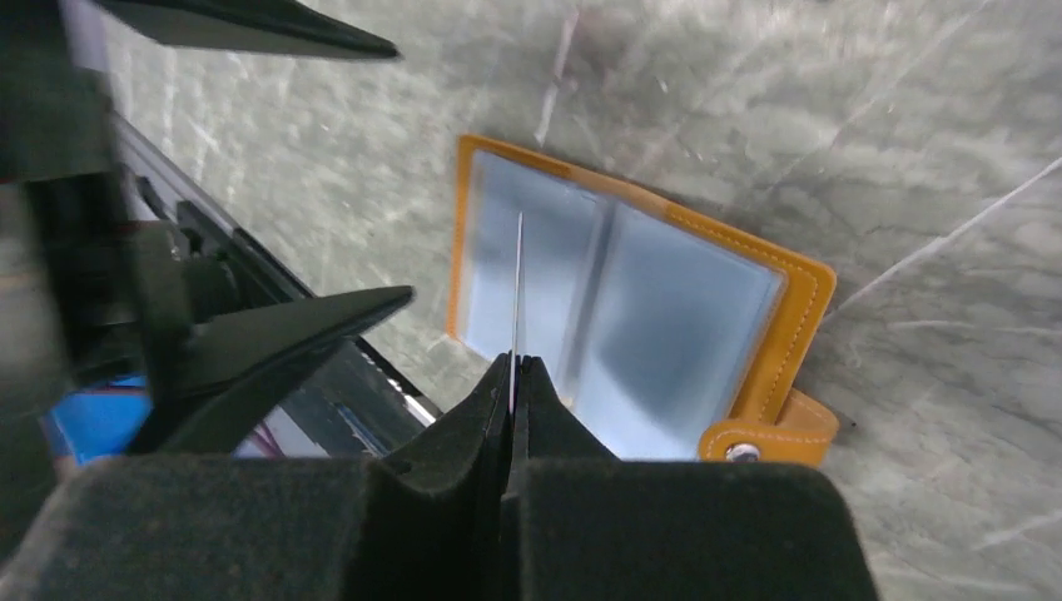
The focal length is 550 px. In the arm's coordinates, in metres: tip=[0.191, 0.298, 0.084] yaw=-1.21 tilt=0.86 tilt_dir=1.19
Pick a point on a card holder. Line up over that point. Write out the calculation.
Card holder: pixel (665, 294)
Going straight down, the gripper lands at: (637, 307)
Offset right in the picture ≈ 0.010 m
Offset up in the picture ≈ 0.007 m
Picture right, in the arm's axes = (cos(yaw), sin(yaw)) = (cos(-1.21), sin(-1.21)) = (0.353, -0.936)
Picture up, in the arm's axes = (-sin(yaw), cos(yaw)) = (0.936, 0.353)
Move = offset right × picture right + offset up × picture up = 0.010 × (0.353, -0.936) + 0.007 × (0.936, 0.353) = (0.010, -0.007) m
Target = tip + move = (0.191, 0.298) + (0.010, -0.007) = (0.201, 0.291) m
Distance to move = √(0.010² + (-0.007)²) = 0.012 m
Already lined up (within 0.02 m)? 0.012 < 0.02, so yes
